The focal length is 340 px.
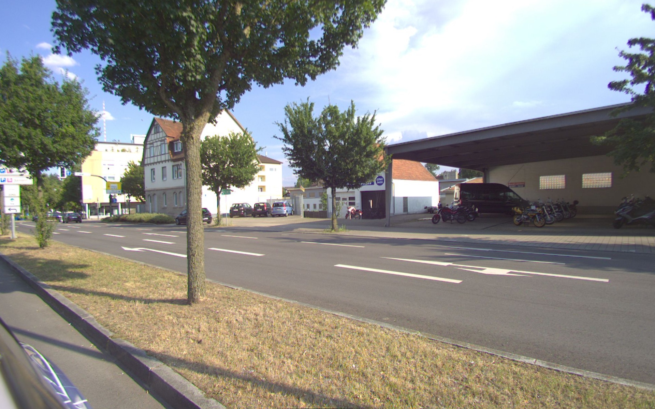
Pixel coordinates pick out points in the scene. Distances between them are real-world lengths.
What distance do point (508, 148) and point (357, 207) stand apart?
14.7 m

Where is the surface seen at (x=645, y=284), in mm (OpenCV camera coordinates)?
(5757, 1395, 6055)

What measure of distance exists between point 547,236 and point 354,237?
818 cm

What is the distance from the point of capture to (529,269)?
772 centimetres

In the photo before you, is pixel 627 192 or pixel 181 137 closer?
pixel 181 137

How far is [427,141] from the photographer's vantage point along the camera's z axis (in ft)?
62.3

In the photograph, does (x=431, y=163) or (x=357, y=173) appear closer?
(x=357, y=173)

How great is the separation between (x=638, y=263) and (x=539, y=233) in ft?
23.4

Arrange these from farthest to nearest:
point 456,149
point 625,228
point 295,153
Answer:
point 456,149 > point 295,153 > point 625,228

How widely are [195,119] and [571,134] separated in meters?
20.3

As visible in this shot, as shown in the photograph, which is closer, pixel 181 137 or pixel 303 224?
pixel 181 137

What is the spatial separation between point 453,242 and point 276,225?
595 inches

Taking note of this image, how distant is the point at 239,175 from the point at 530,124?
18320 mm

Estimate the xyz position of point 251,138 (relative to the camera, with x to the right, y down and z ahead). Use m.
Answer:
(-5.91, -5.27, 28.52)

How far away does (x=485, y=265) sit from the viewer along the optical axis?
8250mm

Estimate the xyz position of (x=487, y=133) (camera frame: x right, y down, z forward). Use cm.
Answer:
(824, -337, 1700)

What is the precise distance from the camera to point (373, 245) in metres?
12.9

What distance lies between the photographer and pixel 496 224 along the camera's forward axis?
68.9ft

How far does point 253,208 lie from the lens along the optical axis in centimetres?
3592

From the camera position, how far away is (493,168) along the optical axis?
116 ft

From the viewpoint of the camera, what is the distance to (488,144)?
2072cm

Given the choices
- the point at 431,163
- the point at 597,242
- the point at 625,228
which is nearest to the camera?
the point at 597,242

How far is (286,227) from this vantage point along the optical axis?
24074mm
